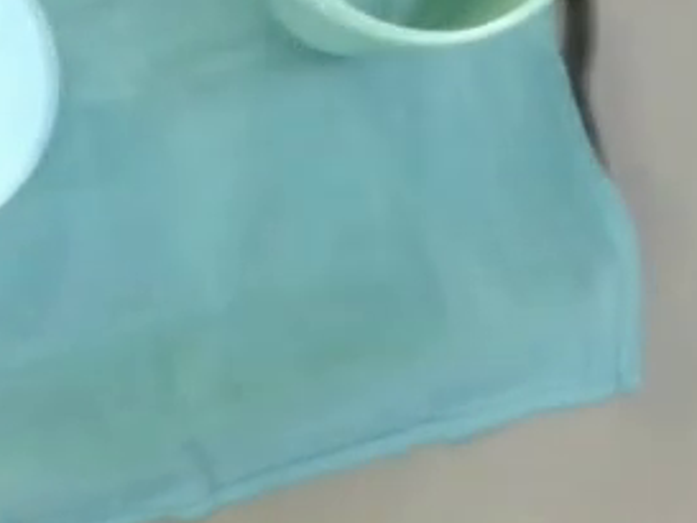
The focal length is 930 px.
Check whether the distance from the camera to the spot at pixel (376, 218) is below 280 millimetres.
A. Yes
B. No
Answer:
B. No
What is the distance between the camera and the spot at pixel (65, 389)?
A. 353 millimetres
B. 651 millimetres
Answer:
A. 353 millimetres
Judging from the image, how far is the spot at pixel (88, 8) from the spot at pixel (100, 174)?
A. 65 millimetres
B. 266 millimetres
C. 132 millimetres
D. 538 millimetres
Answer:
A. 65 millimetres
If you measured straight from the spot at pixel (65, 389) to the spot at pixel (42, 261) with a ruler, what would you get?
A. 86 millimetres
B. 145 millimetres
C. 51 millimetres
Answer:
C. 51 millimetres
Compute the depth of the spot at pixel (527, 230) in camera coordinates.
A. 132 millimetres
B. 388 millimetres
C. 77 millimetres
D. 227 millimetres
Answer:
B. 388 millimetres
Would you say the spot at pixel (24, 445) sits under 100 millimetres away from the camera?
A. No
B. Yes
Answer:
A. No
